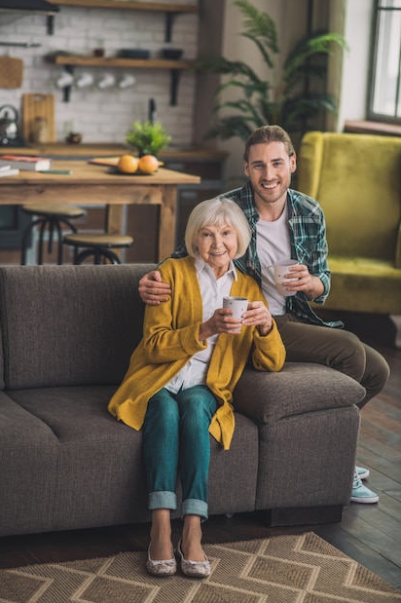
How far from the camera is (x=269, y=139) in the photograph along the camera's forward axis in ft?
10.7

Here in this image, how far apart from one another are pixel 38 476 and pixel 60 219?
10.6ft

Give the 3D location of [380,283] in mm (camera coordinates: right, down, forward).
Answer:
(960, -94, 5425)

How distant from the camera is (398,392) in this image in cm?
470

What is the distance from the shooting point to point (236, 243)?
3.08 meters

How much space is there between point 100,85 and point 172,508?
16.2ft

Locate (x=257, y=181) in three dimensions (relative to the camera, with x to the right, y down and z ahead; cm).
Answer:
(18, -39, 329)

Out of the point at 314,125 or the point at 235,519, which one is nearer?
the point at 235,519

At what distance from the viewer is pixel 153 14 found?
23.9ft

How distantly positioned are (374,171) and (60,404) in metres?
3.20

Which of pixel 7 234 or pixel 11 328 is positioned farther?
pixel 7 234

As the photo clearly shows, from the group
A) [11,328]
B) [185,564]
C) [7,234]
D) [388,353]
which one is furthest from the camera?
[7,234]

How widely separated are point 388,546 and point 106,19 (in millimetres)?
5092

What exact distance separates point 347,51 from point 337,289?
5.85 feet

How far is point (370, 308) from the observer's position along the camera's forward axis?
5.46 m

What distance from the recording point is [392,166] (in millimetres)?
5781

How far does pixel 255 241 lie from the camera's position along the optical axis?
333cm

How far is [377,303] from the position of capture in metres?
5.46

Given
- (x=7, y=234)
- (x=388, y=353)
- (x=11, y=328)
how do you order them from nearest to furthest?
(x=11, y=328), (x=388, y=353), (x=7, y=234)

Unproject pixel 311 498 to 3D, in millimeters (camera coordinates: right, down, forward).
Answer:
(347, 612, 3158)

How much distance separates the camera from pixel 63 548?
2.91 meters

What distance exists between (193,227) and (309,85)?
163 inches
